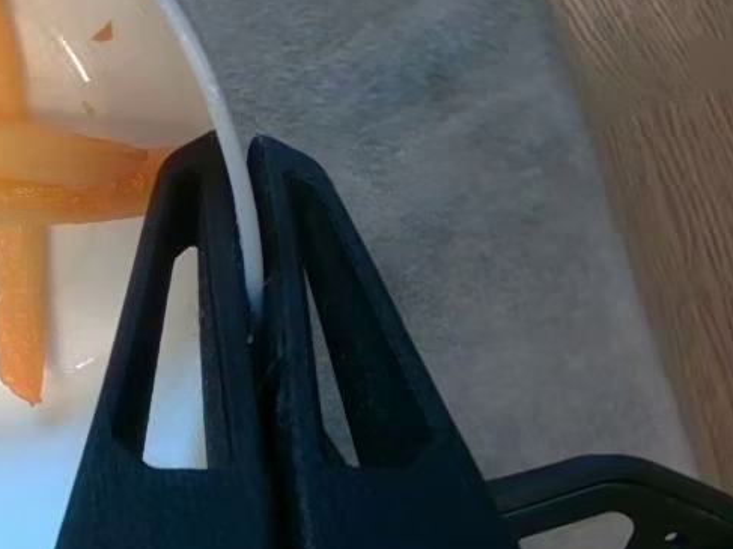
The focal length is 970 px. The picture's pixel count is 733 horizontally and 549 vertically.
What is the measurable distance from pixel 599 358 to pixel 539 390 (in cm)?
5.3

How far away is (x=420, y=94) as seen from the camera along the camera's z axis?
755 mm

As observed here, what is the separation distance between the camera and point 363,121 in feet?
2.48

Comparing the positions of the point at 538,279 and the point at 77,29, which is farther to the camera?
the point at 538,279

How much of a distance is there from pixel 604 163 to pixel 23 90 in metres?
0.69

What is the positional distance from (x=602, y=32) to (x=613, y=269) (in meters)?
0.19

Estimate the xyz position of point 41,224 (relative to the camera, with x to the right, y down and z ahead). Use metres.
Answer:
(-0.049, -0.007, 0.139)

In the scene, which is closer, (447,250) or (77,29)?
(77,29)

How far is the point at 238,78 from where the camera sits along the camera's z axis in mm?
713

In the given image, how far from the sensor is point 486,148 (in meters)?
0.77

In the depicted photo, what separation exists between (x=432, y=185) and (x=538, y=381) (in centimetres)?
18.6

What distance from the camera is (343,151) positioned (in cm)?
75.3

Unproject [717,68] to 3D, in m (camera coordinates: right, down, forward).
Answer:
(0.254, -0.156, 0.775)

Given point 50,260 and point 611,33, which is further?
point 611,33

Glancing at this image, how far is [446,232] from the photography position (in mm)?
790

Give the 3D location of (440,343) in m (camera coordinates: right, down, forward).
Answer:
(0.054, 0.054, 0.813)

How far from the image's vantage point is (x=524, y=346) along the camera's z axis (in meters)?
0.82

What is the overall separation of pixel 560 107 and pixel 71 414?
2.163ft

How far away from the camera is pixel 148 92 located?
0.13m

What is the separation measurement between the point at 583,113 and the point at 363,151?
16.7cm

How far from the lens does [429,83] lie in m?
0.75
